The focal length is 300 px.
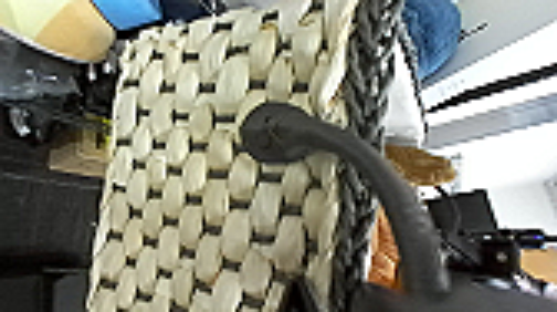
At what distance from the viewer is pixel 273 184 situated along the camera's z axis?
14.4cm

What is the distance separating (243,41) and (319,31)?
0.043 meters

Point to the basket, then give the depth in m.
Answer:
[207,190], 0.162 m

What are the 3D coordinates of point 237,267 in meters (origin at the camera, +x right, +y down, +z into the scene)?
(-0.019, 0.053, 0.152)

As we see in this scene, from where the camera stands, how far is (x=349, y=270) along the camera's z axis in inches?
4.86

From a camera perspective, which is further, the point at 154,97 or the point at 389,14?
the point at 154,97

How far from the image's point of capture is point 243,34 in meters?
0.154

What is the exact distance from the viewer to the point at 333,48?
128mm

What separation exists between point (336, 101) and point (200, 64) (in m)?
0.082

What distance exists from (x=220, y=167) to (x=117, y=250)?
0.310ft

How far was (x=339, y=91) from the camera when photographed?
0.424 ft

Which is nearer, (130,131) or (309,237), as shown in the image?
(309,237)

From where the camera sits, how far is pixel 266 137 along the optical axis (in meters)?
0.137

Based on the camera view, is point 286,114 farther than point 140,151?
No

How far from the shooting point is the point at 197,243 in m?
0.164

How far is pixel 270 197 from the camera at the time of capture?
0.145 metres

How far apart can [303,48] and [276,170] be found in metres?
0.058

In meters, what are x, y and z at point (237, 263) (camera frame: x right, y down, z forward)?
(-0.019, 0.051, 0.152)
